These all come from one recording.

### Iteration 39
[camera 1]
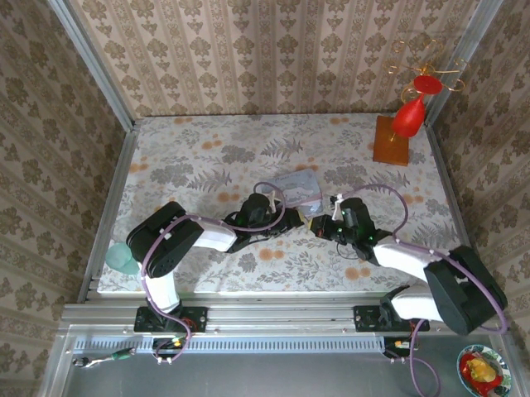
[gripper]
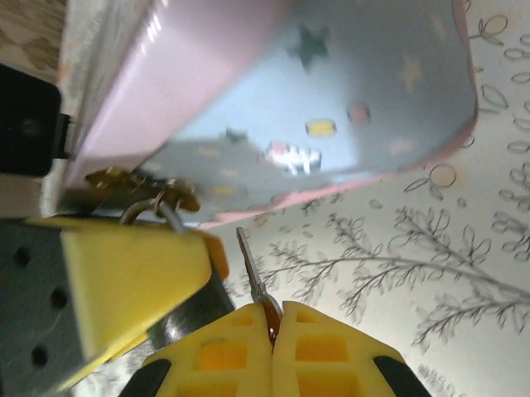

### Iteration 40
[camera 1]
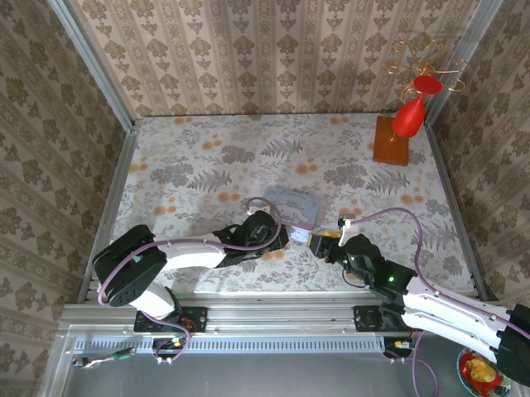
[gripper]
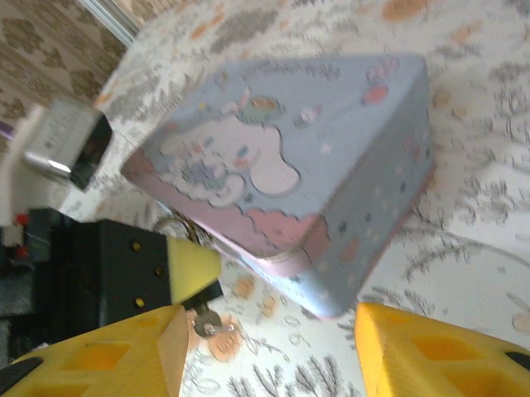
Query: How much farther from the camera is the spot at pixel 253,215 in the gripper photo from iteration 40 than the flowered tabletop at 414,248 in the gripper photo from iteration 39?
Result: 2.0 centimeters
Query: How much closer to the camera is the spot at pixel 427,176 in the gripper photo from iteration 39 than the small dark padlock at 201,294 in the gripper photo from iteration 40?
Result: 6.3 centimeters
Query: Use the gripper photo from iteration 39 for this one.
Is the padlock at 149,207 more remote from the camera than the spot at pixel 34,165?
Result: no
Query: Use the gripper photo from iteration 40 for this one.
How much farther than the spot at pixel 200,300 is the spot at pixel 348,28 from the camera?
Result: 13.7 centimeters
